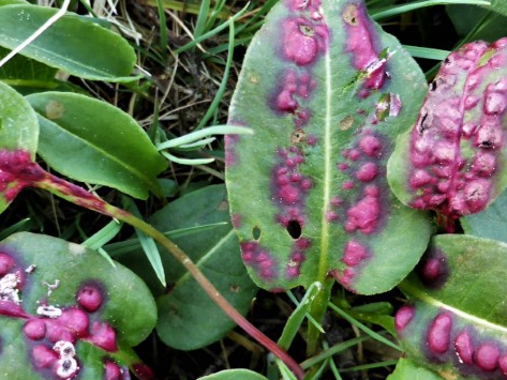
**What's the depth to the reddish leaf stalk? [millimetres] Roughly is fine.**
approx. 216 millimetres

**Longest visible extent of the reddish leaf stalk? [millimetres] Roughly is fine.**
approx. 59 millimetres

